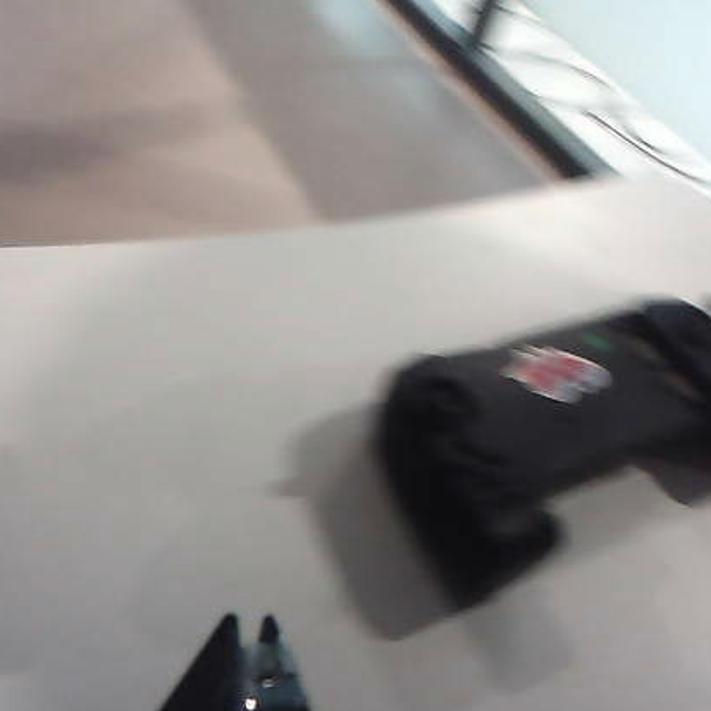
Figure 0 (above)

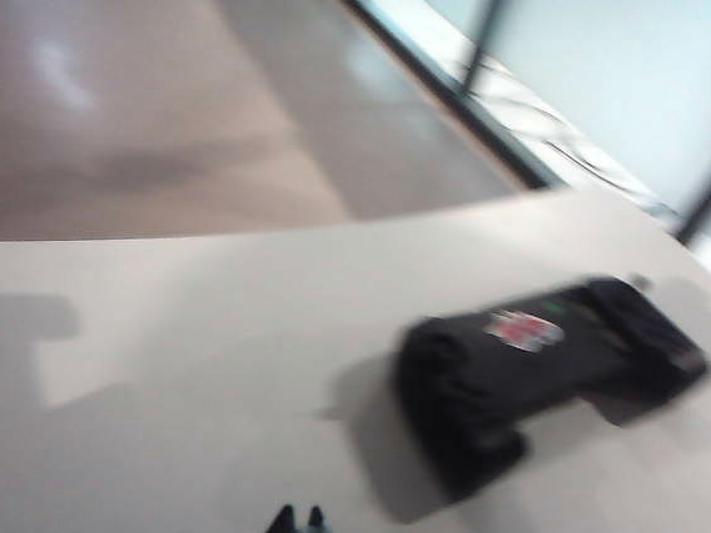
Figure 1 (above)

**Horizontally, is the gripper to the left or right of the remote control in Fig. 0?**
left

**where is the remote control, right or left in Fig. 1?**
right

